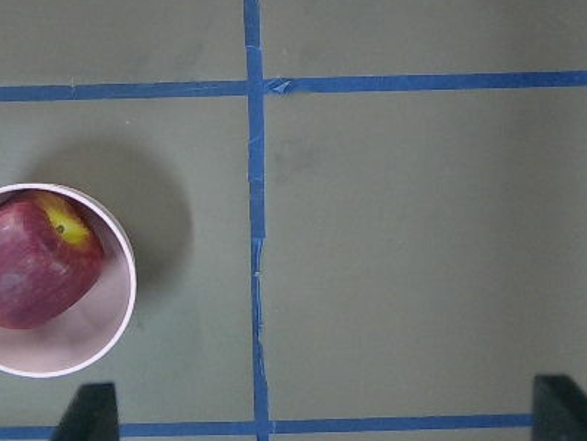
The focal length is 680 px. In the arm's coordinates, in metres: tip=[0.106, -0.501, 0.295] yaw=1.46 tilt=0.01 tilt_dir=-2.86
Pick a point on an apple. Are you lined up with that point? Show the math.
Apple: at (30, 260)
Spot straight below the gripper: (291, 197)
Offset right in the image ≈ -0.155 m
Offset up in the image ≈ -0.025 m
Image right, in the arm's axes = (cos(yaw), sin(yaw)) = (cos(1.46), sin(1.46)) = (0.111, 0.994)
Image up, in the arm's axes = (-sin(yaw), cos(yaw)) = (-0.994, 0.111)
Move = offset right × image right + offset up × image up = -0.155 × (0.111, 0.994) + (-0.025) × (-0.994, 0.111) = (0.008, -0.157) m
New position = tip + move = (0.106, -0.501) + (0.008, -0.157) = (0.114, -0.658) m
Length of the move = √(0.008² + (-0.157)²) = 0.157 m
Lined up (within 0.02 m)? 0.157 ≥ 0.02, so no
